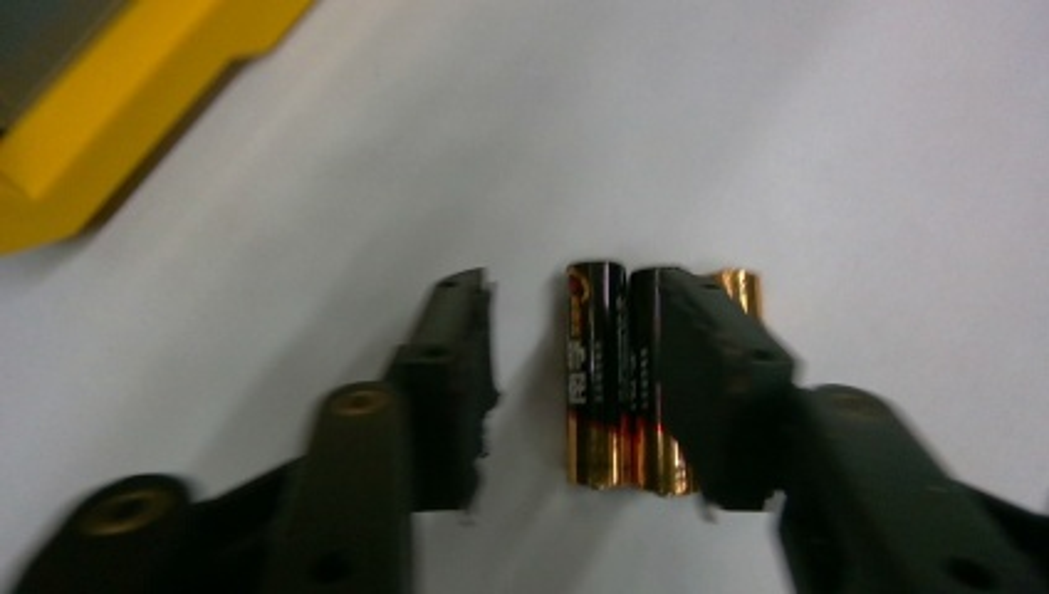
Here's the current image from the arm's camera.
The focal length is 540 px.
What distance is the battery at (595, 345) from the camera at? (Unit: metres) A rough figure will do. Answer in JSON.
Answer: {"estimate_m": 0.11}
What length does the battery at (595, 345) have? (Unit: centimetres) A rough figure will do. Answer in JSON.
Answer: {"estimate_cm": 5}
